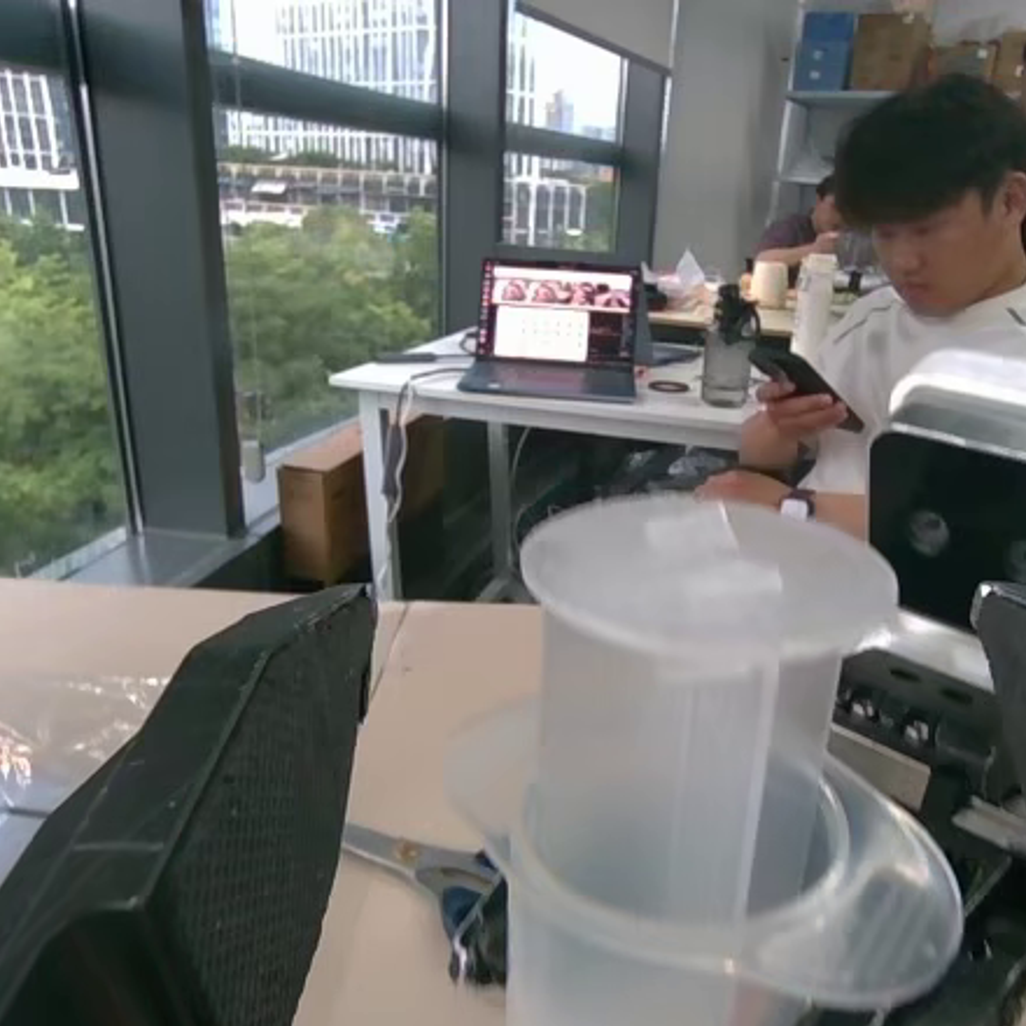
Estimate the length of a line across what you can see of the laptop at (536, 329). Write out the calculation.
Physical span ≈ 25.6 cm
Opposite edges: (480, 326), (636, 335)
Span in the image = √((636 − 480)² + (335 − 326)²) = 156 px
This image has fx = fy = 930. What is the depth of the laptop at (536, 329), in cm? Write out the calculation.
Distance = focal length × physical span / span in the image = 930 × 25.6 / 156 = 152.6 cm
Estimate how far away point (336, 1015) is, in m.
0.325
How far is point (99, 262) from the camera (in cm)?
120.1
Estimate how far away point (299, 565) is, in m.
1.480
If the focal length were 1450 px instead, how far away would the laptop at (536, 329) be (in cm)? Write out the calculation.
Distance = focal length × physical span / span in the image = 1450 × 25.6 / 156 = 237.9 cm
